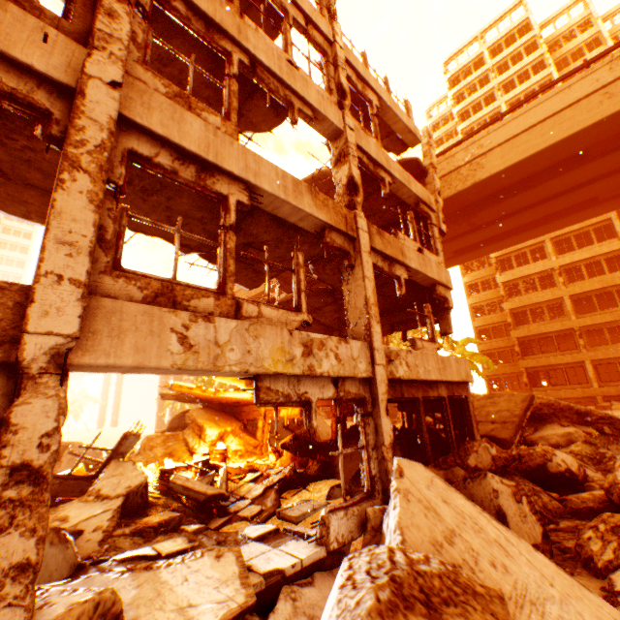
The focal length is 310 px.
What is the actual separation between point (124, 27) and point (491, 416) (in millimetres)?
13951

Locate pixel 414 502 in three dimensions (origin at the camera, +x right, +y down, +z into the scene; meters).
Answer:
(1.27, 2.35, 3.79)

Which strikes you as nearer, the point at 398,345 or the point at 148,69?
the point at 148,69

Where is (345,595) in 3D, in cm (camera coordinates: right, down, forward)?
(26, 207, 224)

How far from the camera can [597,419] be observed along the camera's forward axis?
8.23 m

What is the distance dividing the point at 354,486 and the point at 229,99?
8.52 m

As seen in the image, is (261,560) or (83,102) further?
(261,560)

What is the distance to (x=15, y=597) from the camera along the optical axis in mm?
2182

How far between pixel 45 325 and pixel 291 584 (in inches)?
155

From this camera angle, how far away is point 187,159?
4387 millimetres

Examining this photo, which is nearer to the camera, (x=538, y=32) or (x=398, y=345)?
(x=398, y=345)

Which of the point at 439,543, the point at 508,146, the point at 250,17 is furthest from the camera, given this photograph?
the point at 508,146

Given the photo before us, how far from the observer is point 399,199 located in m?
10.6

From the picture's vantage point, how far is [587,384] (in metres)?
26.9

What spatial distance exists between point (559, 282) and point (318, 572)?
35.1 metres

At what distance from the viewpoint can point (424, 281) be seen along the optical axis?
9445 millimetres

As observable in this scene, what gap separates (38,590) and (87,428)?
78.7 metres

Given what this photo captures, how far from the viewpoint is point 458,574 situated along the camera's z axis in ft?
8.31

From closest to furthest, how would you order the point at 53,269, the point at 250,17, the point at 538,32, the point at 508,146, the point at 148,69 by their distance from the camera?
the point at 53,269 → the point at 148,69 → the point at 250,17 → the point at 508,146 → the point at 538,32

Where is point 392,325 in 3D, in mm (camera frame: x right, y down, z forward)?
(3298, 636, 12344)

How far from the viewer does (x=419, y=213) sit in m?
10.5

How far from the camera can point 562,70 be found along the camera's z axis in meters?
37.0

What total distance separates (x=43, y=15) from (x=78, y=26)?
35 centimetres
